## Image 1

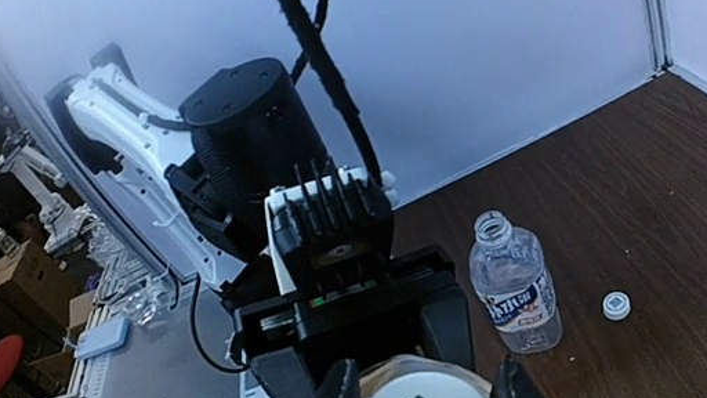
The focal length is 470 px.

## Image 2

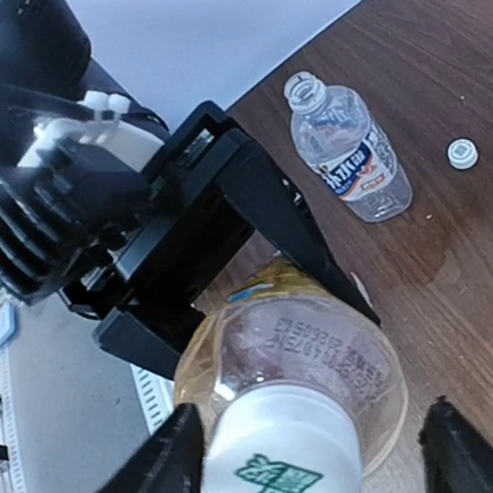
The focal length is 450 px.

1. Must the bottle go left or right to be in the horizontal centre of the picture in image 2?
left
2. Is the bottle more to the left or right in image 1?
right
